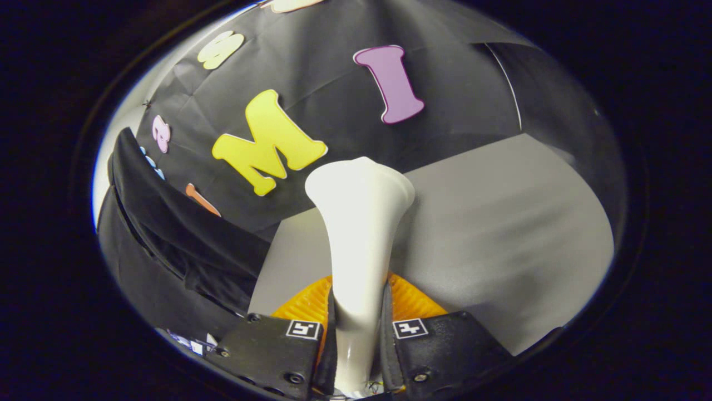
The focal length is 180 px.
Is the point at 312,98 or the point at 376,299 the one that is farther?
the point at 312,98

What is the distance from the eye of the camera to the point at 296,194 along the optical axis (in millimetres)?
599

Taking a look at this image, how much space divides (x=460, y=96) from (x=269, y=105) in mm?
551

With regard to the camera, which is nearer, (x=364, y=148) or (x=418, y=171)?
(x=418, y=171)

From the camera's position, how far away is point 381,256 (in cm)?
12.3

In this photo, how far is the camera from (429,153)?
56.4cm

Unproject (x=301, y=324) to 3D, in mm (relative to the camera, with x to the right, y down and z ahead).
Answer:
(-28, 63, 65)

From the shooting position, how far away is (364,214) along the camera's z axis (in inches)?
5.08

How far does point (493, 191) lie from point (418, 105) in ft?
1.383

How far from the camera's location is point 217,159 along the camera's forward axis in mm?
474

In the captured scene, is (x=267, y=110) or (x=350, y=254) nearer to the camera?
(x=350, y=254)

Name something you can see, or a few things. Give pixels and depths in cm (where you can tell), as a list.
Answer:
- garment steamer [359, 245]: 12.0 cm
- grey table [500, 223]
- dark garment [167, 245]

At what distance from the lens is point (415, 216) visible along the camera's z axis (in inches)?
8.80

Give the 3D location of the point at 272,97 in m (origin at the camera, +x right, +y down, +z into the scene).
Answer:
(-0.236, -0.338, 0.360)

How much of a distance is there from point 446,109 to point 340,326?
623 millimetres

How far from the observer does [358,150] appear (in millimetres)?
525

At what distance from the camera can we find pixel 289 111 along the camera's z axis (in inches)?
15.69

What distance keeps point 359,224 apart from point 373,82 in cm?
47.1
